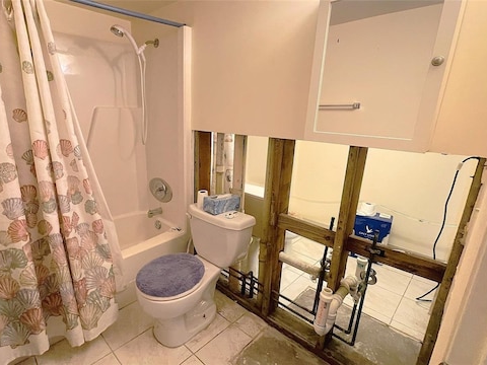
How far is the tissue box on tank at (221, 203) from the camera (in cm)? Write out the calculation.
Endpoints: (202, 207), (240, 201)
Physical size ≈ 25.0 cm
Size in pixels = √((240 - 202)² + (207 - 201)²) = 38 px
Focal length ≈ 250 px
Depth = focal length · physical size / size in pixels = 250 · 25.0 / 38 = 164.5 cm
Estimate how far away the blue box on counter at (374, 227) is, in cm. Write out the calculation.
Endpoints: (353, 228), (391, 228)
Physical size ≈ 31.5 cm
Size in pixels = 391 - 353 = 38 px
Depth = focal length · physical size / size in pixels = 250 · 31.5 / 38 = 207.2 cm
